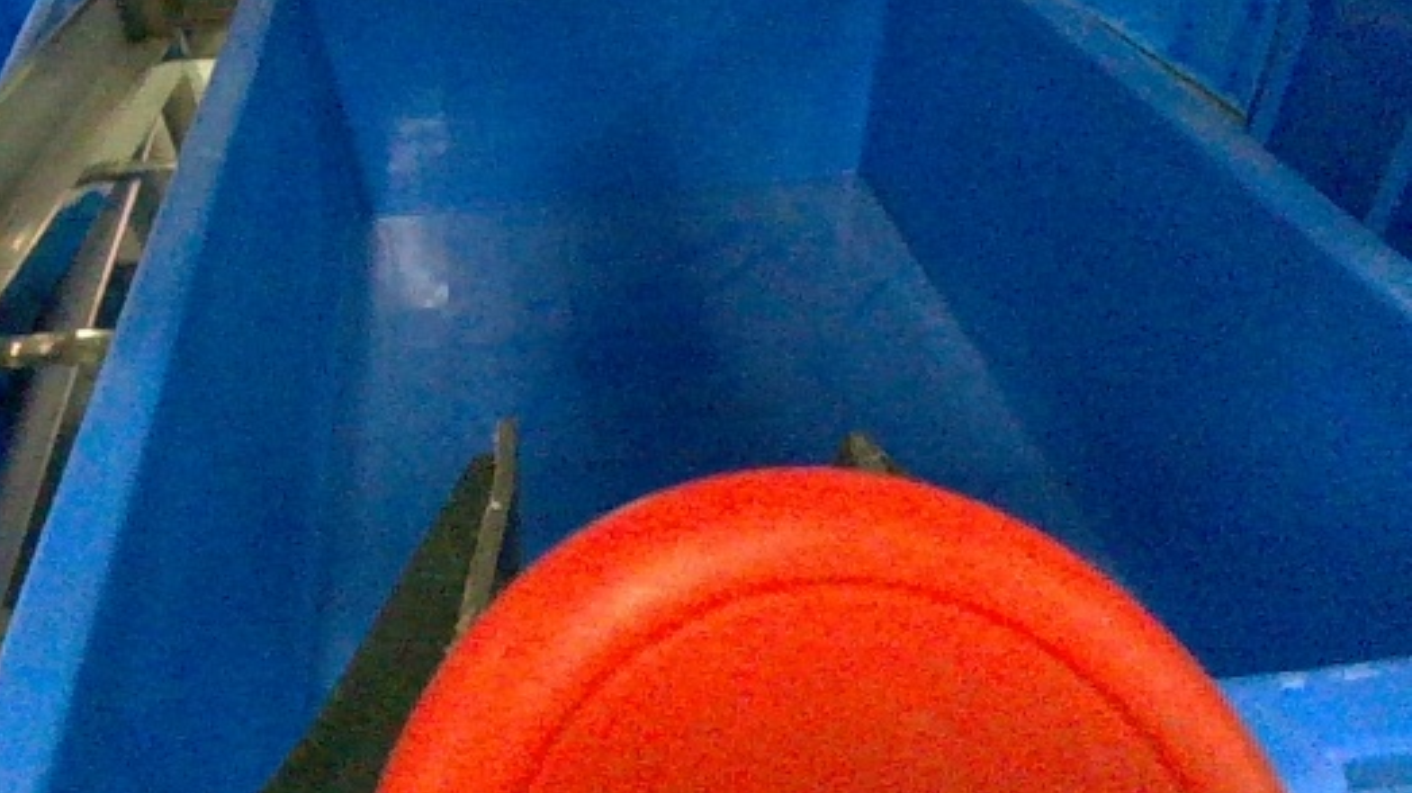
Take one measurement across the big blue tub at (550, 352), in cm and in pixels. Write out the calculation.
Actual size ≈ 35.1 cm
Endpoints: (81, 436), (1339, 213)
Apparent size = √((1339 − 81)² + (436 − 213)²) = 1278 px
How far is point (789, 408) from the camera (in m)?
0.51
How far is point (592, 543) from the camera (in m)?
0.07
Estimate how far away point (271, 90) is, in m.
0.46
